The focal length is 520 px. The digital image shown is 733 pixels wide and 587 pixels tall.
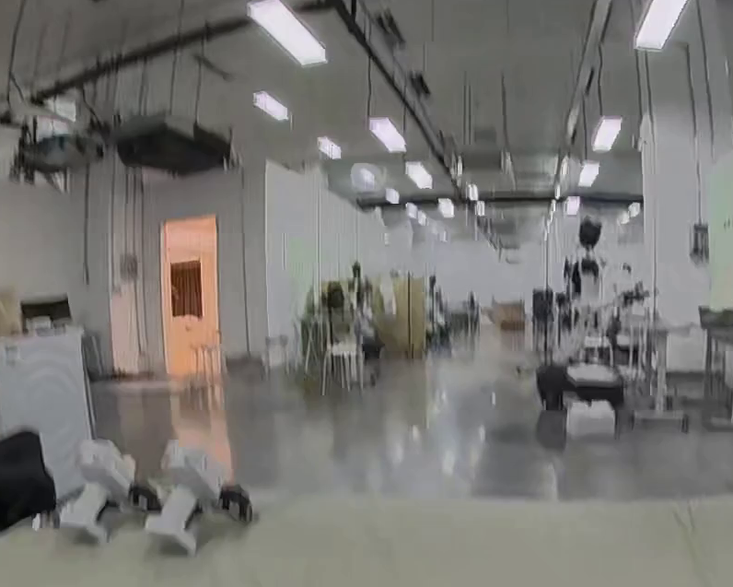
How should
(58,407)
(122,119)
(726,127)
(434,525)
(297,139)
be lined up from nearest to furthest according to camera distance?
(434,525), (58,407), (726,127), (122,119), (297,139)

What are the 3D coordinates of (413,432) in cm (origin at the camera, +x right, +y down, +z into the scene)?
(33.2, 101.2, 371.6)

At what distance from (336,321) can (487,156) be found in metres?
3.61

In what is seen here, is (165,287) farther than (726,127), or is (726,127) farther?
(165,287)

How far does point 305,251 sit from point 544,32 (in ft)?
14.84

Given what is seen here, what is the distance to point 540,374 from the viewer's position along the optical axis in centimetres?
407.0

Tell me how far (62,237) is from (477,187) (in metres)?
6.27

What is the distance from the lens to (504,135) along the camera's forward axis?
803.6cm

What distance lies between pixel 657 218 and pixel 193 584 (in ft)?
19.96

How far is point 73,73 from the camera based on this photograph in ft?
19.59

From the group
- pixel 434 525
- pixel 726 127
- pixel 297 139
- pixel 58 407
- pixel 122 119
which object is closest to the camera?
pixel 434 525

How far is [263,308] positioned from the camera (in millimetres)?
7490

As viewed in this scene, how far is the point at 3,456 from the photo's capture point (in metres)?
1.33

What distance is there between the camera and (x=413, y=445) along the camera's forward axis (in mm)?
3363

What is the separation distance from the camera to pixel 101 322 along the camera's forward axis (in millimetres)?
7203

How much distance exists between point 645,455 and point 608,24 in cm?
570.0

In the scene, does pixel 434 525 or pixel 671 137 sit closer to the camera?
pixel 434 525

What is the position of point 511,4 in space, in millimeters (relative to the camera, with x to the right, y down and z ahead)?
(1670, -3818, 6050)

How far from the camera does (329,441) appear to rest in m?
3.59

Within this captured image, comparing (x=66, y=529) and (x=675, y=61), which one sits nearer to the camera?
(x=66, y=529)

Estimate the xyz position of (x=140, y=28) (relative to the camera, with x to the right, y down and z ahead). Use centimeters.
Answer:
(-265.8, -316.2, 540.8)

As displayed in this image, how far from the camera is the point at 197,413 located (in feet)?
15.89

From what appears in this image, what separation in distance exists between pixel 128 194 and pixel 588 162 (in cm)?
678.1
